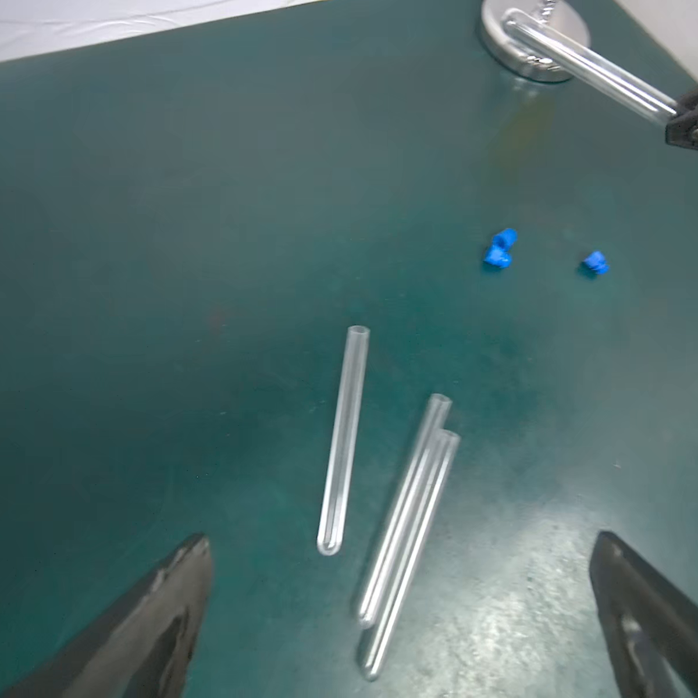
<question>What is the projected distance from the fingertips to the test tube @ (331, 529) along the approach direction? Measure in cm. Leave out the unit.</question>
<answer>11.9</answer>
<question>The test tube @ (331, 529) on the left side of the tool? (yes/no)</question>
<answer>Yes</answer>
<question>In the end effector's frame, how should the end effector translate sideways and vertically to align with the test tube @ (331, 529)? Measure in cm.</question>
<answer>left 4.7, then down 14.1</answer>
